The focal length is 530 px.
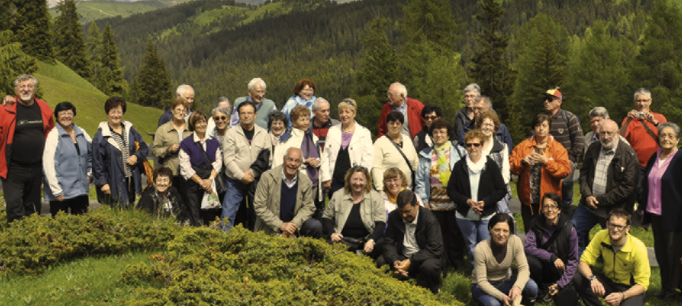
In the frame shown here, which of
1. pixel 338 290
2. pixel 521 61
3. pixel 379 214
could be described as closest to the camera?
pixel 338 290

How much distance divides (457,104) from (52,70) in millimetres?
37062

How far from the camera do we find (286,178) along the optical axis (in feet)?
24.6

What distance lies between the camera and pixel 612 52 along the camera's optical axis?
42547mm

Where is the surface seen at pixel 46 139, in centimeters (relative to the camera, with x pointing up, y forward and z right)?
(20, 779, -412)

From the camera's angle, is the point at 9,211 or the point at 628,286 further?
the point at 9,211

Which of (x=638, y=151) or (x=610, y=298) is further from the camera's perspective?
(x=638, y=151)

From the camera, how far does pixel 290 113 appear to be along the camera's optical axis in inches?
340

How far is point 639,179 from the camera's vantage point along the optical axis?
6.29 m

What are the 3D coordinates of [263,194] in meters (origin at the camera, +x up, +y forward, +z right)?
(-0.57, 7.51, -1.07)

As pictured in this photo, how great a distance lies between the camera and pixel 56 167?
785cm

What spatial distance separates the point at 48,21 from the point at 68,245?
50.9m

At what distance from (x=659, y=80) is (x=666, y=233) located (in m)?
38.6

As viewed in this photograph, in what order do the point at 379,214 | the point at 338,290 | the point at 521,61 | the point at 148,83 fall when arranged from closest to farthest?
the point at 338,290 < the point at 379,214 < the point at 521,61 < the point at 148,83

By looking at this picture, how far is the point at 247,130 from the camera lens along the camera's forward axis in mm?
8089

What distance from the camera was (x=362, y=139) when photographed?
25.3 ft

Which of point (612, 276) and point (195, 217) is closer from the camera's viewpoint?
point (612, 276)

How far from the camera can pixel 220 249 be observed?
21.0 feet

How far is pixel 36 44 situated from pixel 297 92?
48.1 metres

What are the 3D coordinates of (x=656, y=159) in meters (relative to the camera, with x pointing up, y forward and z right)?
(-0.08, 6.09, 3.81)

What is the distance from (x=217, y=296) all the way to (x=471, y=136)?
3590 millimetres

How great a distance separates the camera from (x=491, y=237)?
6297mm

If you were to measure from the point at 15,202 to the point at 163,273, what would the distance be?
3.26m
